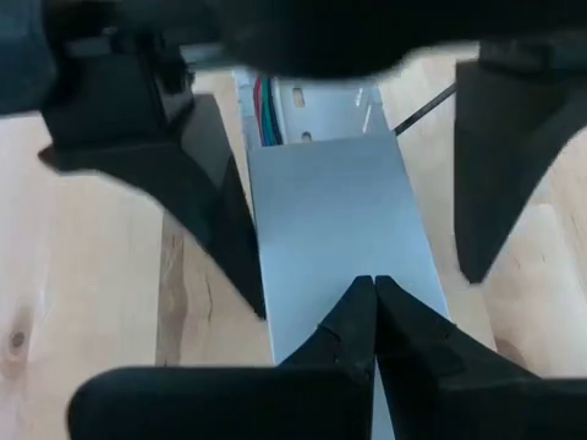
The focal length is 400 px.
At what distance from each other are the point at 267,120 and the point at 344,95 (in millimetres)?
28

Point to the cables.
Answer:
(268, 100)

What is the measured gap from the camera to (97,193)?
163 mm

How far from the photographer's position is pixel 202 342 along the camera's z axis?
0.140m

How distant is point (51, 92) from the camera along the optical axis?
0.267 feet

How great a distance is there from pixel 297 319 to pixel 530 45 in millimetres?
88

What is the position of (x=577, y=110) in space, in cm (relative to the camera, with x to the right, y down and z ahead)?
(6.7, -2.6, 8.7)

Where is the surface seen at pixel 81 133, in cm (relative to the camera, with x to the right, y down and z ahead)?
(-4.6, -1.9, 9.2)

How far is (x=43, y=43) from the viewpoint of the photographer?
7.2 centimetres

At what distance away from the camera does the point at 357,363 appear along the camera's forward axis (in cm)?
6.0

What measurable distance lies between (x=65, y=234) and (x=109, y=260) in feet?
0.069

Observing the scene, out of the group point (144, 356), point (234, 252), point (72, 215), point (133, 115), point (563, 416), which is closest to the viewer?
point (563, 416)

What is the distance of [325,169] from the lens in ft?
0.403

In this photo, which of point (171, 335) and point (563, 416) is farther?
point (171, 335)

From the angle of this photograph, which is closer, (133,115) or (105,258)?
(133,115)

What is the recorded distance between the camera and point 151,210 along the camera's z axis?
0.524 ft

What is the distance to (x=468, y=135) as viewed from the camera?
116 mm

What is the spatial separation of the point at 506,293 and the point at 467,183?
0.052 m
